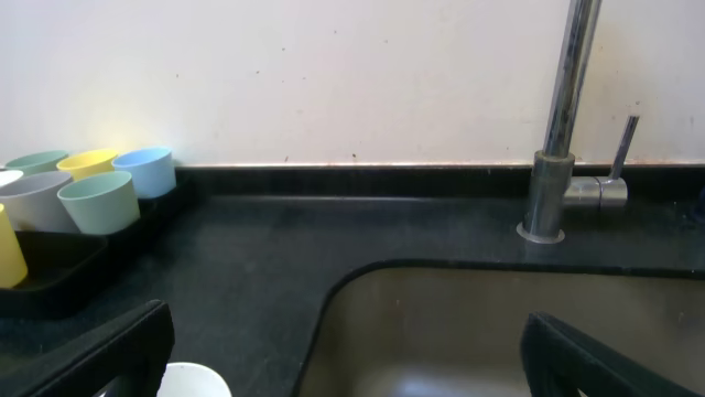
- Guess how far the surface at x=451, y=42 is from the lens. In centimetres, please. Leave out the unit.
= 40.5
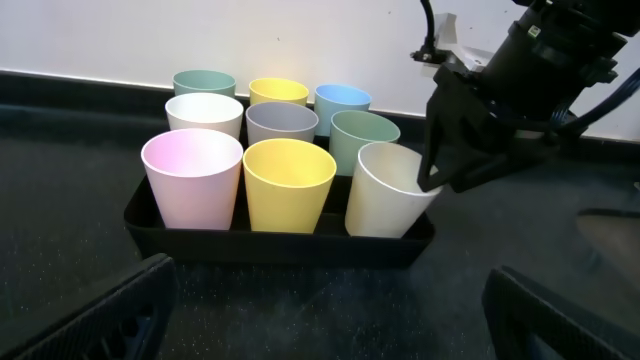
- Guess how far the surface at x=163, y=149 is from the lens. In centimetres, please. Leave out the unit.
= 26.2
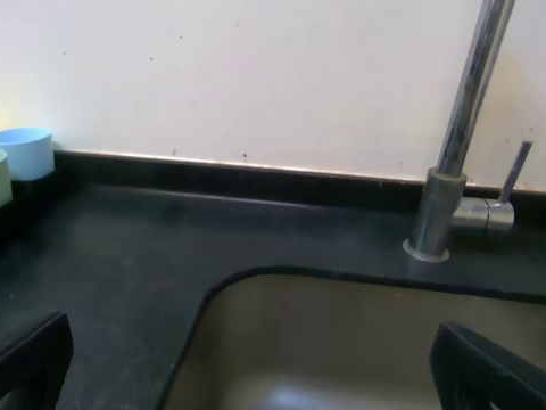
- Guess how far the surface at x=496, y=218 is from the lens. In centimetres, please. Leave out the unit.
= 38.2
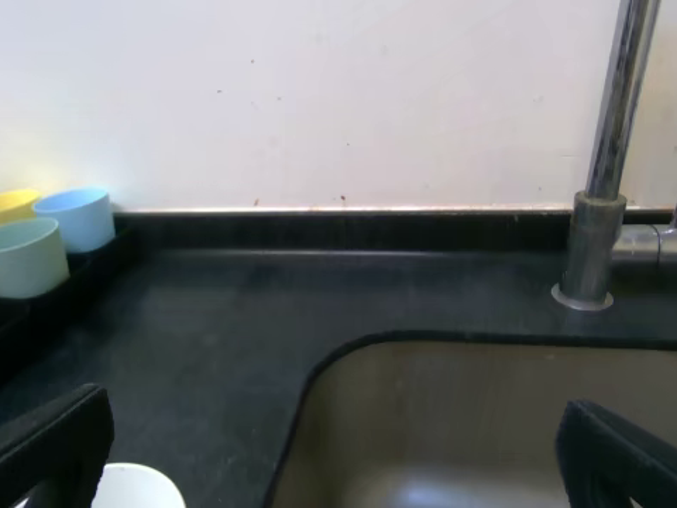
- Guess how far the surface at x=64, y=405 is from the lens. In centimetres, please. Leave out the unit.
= 8.3
